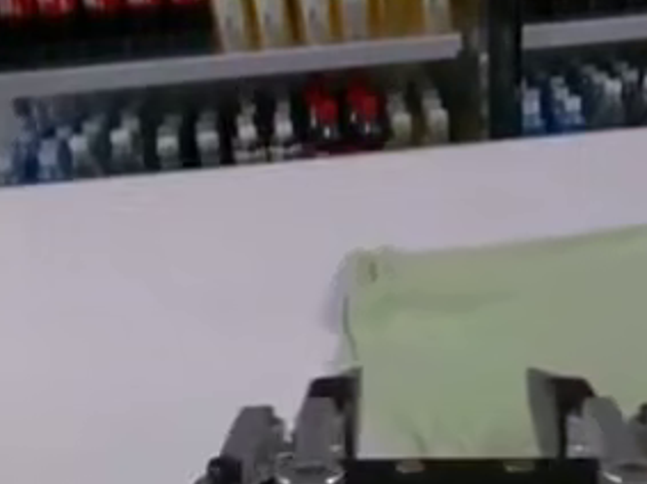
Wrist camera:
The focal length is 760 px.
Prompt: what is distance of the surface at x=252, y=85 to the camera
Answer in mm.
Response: approx. 1605 mm

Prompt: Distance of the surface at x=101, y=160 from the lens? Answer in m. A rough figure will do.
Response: approx. 1.42 m

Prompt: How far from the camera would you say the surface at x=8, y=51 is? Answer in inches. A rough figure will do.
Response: approx. 53 in

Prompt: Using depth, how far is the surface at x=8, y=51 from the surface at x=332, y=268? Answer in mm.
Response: approx. 1049 mm

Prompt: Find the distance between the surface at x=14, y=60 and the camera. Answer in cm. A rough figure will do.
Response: approx. 135 cm

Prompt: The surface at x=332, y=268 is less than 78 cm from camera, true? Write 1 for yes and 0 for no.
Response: 1

